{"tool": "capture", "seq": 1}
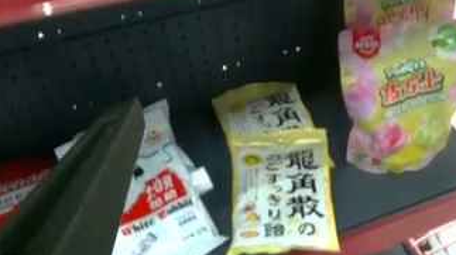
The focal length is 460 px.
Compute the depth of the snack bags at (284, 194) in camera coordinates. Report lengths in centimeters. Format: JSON {"answer_cm": 57.3}
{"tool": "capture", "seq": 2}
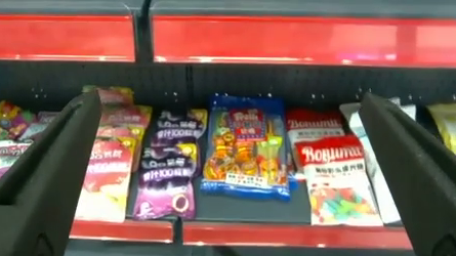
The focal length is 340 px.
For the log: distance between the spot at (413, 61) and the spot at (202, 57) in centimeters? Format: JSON {"answer_cm": 18.4}
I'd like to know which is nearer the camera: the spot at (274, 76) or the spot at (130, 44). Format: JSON {"answer": "spot at (130, 44)"}
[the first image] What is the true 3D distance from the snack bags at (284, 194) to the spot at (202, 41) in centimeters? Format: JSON {"answer_cm": 24.3}
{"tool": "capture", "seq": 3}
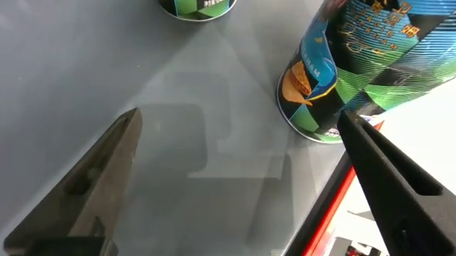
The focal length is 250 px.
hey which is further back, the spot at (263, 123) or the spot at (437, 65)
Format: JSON {"answer": "spot at (263, 123)"}
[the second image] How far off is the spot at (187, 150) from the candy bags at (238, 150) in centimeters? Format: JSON {"answer_cm": 9.9}
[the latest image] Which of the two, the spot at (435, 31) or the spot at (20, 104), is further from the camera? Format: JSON {"answer": "spot at (20, 104)"}
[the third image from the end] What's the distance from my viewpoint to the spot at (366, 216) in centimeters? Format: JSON {"answer_cm": 56.8}
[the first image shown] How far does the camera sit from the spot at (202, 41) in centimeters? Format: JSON {"answer_cm": 65.6}
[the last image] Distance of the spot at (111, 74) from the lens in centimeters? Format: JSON {"answer_cm": 17.9}
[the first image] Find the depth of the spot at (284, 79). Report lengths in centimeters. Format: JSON {"answer_cm": 74.0}
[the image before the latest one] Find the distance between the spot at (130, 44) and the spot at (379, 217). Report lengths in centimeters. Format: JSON {"answer_cm": 52.4}
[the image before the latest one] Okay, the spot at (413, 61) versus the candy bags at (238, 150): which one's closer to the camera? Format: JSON {"answer": "spot at (413, 61)"}
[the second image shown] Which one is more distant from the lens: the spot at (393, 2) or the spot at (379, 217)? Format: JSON {"answer": "spot at (379, 217)"}
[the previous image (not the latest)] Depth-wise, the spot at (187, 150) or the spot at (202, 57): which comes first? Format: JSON {"answer": "spot at (202, 57)"}
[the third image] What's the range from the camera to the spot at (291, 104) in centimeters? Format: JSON {"answer_cm": 15.6}
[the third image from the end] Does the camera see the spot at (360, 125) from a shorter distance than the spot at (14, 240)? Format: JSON {"answer": false}
